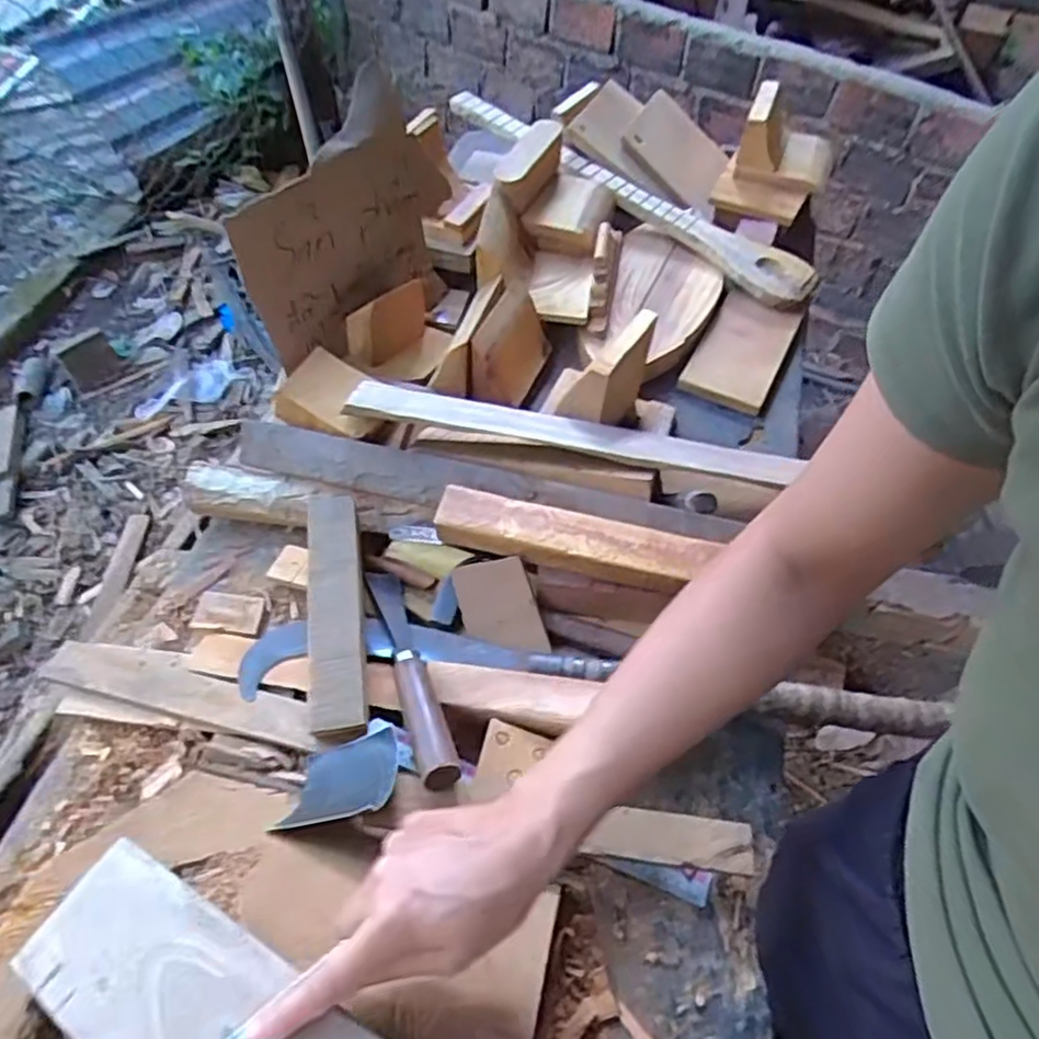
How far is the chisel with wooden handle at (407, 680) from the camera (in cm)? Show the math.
Edges: (384, 573), (445, 790)
True size ≈ 20.9 cm
Size in pixels = sqrt((445 - 384)^2 + (790 - 573)^2) = 225 px
Focal length ≈ 730 px
Depth = focal length * true size / size in pixels = 730 * 20.9 / 225 = 67.8 cm
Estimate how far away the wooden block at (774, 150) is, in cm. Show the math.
Edges: (776, 80), (717, 212)
True size ≈ 24.2 cm
Size in pixels = sqrt((776 - 717)^2 + (212 - 80)^2) = 145 px
Depth = focal length * true size / size in pixels = 730 * 24.2 / 145 = 121.8 cm
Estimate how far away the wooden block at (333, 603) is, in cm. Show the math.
Edges: (332, 494), (336, 742)
True size ≈ 24.1 cm
Size in pixels = sqrt((336 - 332)^2 + (742 - 494)^2) = 248 px
Depth = focal length * true size / size in pixels = 730 * 24.1 / 248 = 70.9 cm
